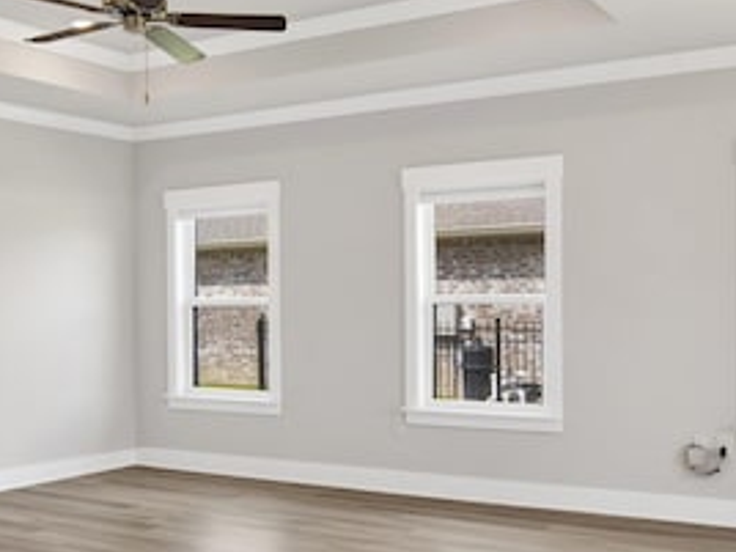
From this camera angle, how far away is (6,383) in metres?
6.95

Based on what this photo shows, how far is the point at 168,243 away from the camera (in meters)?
7.82

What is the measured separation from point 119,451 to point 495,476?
315cm

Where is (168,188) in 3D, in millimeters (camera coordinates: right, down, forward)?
(-1545, -678, 7812)

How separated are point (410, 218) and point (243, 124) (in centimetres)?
159

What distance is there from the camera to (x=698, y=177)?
18.6 ft

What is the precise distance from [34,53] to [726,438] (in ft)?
15.7

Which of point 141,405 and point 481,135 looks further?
point 141,405

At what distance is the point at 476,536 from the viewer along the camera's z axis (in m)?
5.39

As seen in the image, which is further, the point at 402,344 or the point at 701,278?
the point at 402,344

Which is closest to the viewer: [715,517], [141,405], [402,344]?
[715,517]

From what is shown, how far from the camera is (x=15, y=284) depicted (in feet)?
23.1

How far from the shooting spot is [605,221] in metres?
5.96

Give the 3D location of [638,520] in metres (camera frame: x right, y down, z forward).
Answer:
(1.58, 1.43, 5.73)

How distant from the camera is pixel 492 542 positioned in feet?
17.2

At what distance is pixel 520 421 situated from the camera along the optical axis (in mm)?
6192

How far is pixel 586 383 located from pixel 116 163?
407 cm

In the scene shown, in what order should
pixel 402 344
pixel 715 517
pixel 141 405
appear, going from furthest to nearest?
pixel 141 405, pixel 402 344, pixel 715 517

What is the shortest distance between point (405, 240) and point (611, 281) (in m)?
1.43

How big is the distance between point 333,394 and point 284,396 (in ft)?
1.41

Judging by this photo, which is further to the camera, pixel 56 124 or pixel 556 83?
pixel 56 124

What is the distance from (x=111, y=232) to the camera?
7804mm

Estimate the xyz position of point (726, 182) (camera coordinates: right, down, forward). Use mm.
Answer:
(2021, -523, 5601)
